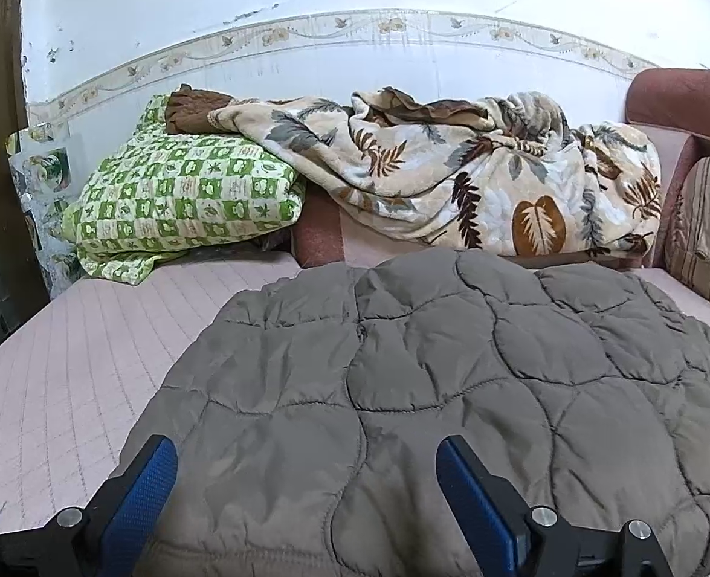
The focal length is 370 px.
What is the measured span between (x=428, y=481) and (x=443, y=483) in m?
0.046

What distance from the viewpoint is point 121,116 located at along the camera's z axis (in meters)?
0.865

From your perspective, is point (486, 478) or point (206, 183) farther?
point (206, 183)

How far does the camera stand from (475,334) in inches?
8.97

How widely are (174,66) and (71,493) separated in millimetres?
1048

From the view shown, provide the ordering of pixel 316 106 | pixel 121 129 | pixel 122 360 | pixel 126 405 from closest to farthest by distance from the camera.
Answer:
pixel 126 405, pixel 122 360, pixel 316 106, pixel 121 129

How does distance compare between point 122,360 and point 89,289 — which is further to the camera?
point 89,289

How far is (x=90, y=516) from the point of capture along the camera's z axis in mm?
57

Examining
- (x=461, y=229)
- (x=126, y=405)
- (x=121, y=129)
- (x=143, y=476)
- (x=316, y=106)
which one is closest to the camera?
(x=143, y=476)

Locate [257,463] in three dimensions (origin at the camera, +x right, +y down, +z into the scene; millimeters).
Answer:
(-45, 83, 159)

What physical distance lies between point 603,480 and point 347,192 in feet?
1.893

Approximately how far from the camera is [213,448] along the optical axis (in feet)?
0.552

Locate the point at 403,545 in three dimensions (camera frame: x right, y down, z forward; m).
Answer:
(0.022, 0.096, 0.117)

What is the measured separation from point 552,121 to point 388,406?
88.1 centimetres

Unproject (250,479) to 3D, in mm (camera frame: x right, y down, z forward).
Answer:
(-47, 87, 149)

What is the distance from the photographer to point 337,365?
0.230 m

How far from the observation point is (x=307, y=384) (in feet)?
0.713

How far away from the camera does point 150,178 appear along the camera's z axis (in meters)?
0.607

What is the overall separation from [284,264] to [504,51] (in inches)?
32.86

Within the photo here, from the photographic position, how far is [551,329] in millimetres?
230

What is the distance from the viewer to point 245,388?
0.719ft

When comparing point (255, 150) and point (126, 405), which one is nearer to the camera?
point (126, 405)

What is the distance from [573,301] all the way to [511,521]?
0.914 ft
